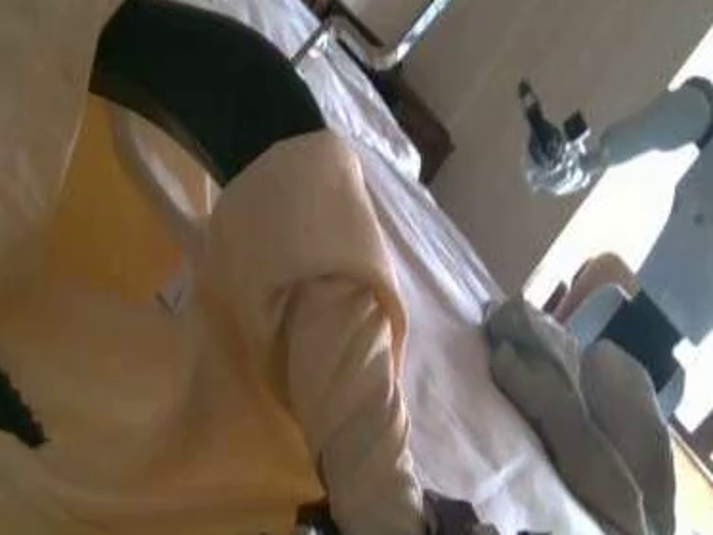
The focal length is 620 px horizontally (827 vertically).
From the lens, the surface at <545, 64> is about 323 cm away.
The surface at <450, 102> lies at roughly 339 cm from the camera.
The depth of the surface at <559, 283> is 319 cm.
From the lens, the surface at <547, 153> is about 133 cm away.
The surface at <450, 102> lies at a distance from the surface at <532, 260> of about 79 cm.
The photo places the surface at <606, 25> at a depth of 313 cm.
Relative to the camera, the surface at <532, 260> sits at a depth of 312 cm.
